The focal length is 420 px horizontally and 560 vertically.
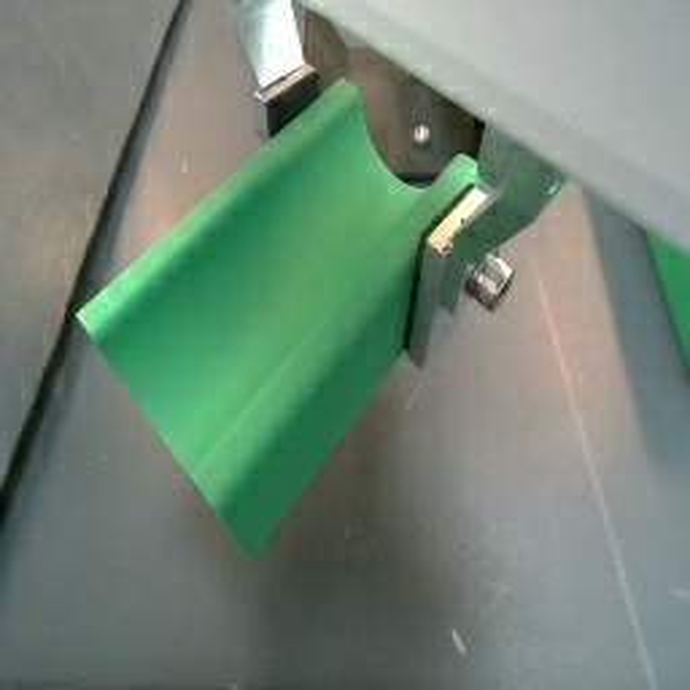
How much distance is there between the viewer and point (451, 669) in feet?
0.485

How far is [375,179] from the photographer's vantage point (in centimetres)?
15.9

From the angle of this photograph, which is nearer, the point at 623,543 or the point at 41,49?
the point at 623,543

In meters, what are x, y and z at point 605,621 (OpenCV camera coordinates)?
(0.099, 0.076, 0.153)

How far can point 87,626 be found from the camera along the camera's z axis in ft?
0.516

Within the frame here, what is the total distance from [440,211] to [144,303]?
0.091 metres

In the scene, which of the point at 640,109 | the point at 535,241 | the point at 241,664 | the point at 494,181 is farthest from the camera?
the point at 535,241

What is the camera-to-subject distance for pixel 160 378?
12.0 cm

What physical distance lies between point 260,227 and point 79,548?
0.413ft

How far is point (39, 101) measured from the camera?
240 millimetres

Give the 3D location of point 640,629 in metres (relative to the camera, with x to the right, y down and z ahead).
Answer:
(0.110, 0.078, 0.152)

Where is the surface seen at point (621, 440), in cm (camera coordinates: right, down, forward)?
(12.6, 3.2, 18.5)

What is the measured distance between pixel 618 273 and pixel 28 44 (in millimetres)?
353

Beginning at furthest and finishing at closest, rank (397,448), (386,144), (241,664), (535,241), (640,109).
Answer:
(386,144) → (535,241) → (397,448) → (241,664) → (640,109)

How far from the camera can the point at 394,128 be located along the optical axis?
0.278 m

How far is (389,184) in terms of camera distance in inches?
6.28

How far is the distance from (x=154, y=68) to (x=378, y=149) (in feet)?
0.619

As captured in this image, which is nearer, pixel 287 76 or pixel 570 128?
pixel 570 128

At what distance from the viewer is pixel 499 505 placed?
0.174 meters

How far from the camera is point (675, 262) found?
0.213 metres

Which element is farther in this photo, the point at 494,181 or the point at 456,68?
the point at 494,181

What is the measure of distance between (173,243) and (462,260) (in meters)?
0.085

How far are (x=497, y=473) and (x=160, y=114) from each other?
289 mm
